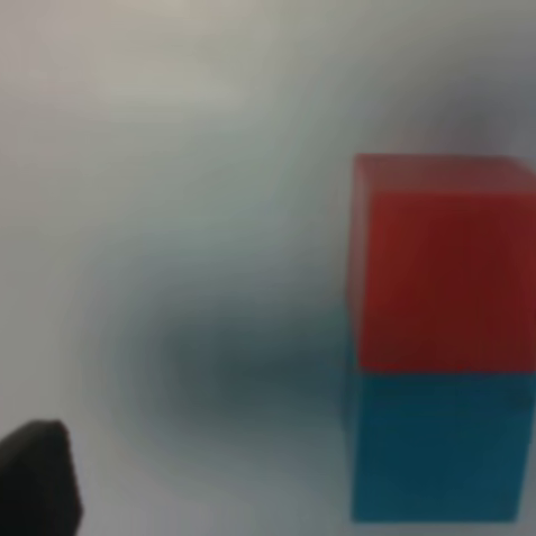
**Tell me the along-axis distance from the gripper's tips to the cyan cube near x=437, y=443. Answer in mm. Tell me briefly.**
Looks like 25 millimeters.

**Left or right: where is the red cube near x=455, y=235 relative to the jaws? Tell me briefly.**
That's right.

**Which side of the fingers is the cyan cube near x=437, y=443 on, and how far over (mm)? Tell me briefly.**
Looks like 22 millimeters to the right.

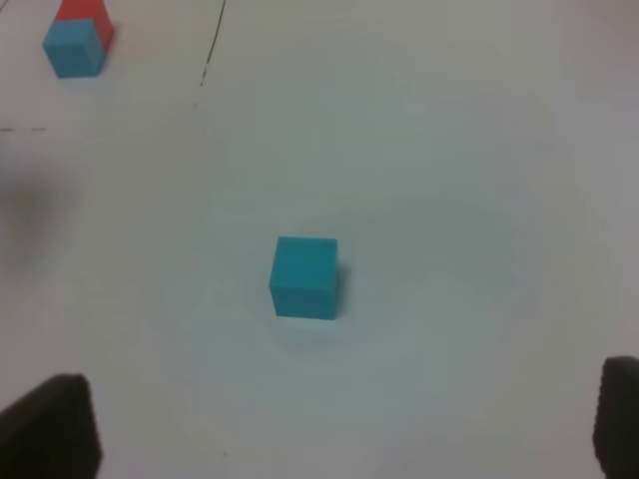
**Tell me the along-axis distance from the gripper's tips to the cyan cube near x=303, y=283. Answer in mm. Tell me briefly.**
Looks like 243 millimeters.

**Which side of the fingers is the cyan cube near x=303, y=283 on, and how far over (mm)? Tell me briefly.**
Looks like 7 millimeters to the left.

